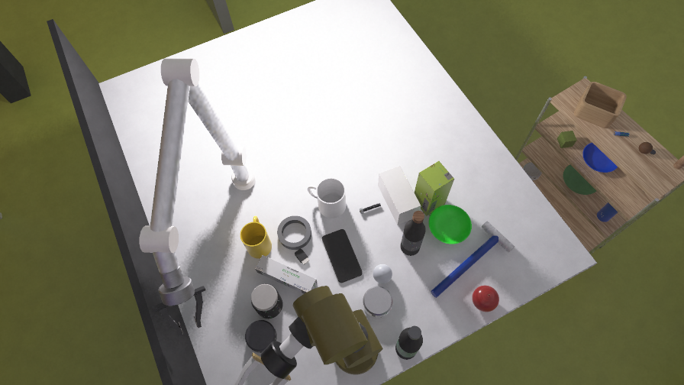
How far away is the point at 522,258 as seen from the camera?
1.47 metres

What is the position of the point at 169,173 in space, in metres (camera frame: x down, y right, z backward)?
(-0.039, -0.361, -1.021)

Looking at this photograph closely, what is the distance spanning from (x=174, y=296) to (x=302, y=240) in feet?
1.66

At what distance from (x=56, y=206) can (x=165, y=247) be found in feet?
6.23

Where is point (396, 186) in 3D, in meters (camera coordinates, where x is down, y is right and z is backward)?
(-0.018, 0.167, -1.499)

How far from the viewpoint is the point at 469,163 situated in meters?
1.62

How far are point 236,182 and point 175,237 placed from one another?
533 mm

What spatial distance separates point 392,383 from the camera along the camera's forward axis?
2122 mm

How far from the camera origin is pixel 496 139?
1.66 m

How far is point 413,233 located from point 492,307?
0.30 m

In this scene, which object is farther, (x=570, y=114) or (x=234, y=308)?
(x=570, y=114)

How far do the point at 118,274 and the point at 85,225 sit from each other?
342 mm

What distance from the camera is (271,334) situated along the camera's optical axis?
53.43 inches

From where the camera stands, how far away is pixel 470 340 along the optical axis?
219.4 cm

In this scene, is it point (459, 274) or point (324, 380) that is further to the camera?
point (459, 274)

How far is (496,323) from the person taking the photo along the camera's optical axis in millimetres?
2225

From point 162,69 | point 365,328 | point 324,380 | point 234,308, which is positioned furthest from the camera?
point 234,308

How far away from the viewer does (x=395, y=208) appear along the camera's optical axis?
4.844ft

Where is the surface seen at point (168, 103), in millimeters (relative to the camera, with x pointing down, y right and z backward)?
(-185, -361, -1016)

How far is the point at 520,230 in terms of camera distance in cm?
151.4

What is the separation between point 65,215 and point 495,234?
2165 millimetres

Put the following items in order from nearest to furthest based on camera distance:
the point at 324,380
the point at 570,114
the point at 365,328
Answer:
the point at 365,328 → the point at 324,380 → the point at 570,114

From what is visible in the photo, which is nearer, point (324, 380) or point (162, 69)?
point (162, 69)
